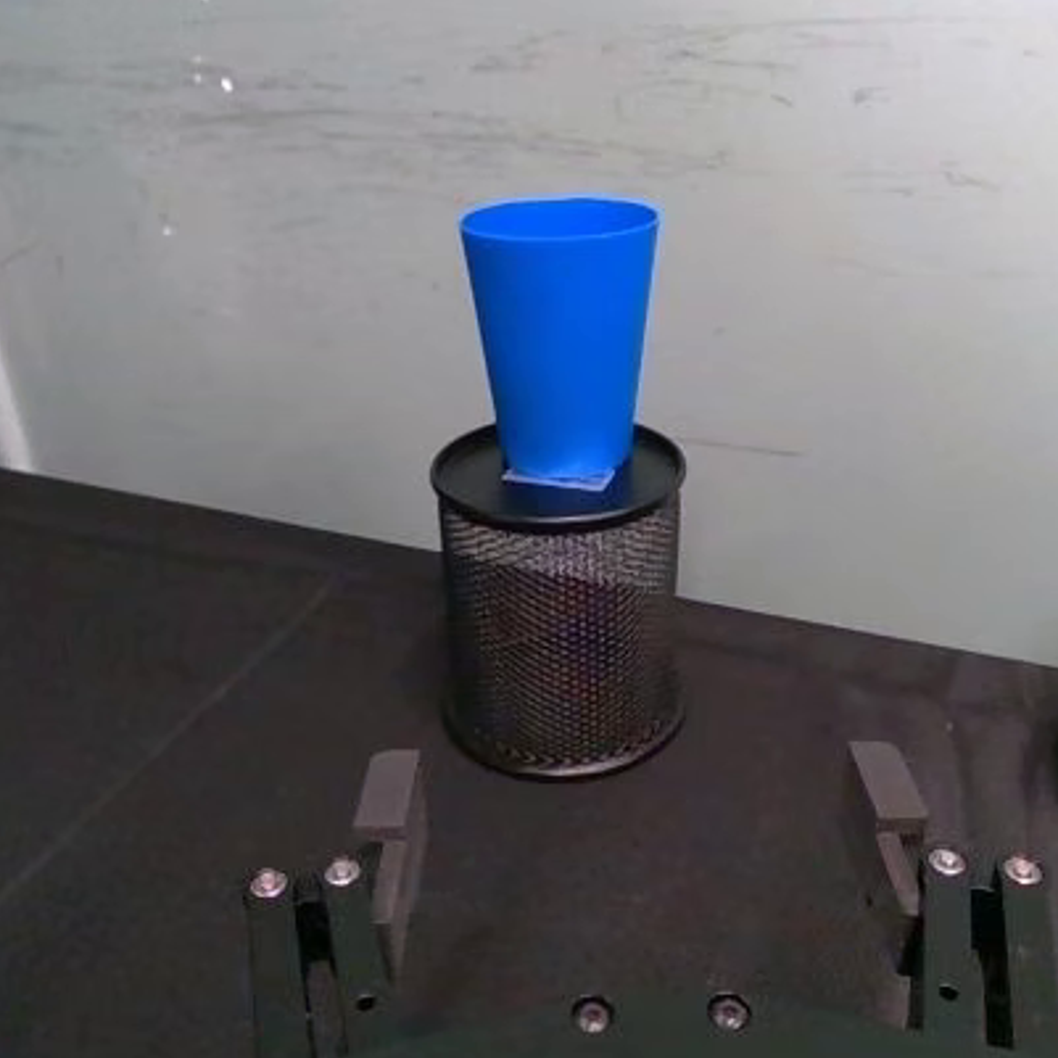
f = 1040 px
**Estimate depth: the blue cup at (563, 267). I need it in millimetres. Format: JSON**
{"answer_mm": 302}

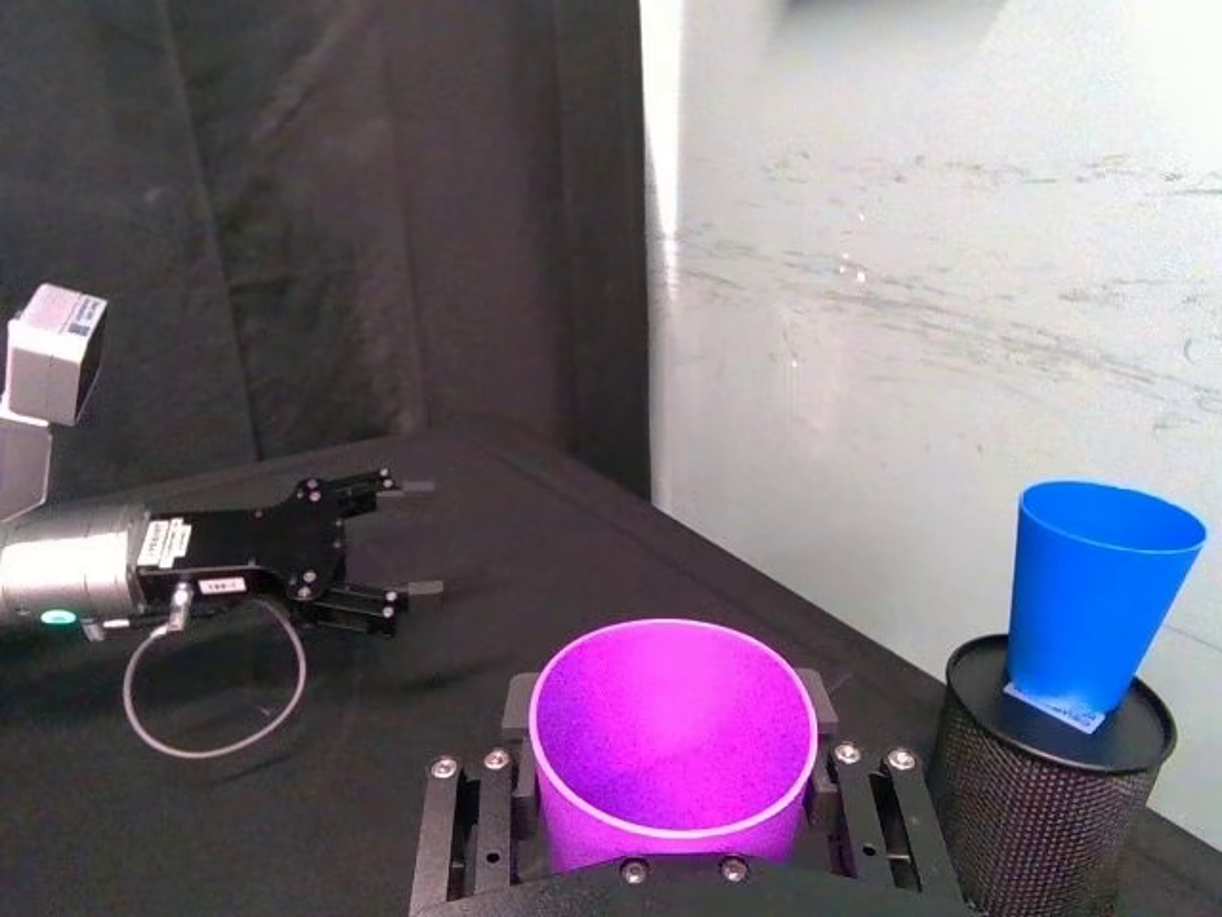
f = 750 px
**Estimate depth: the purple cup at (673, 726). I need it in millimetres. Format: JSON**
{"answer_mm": 165}

